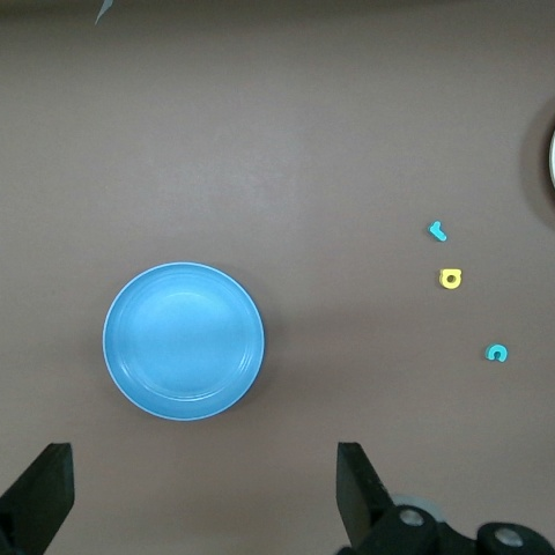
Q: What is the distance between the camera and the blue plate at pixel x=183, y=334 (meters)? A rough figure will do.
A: Approx. 0.57 meters
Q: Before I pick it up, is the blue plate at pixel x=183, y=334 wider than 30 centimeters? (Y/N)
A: N
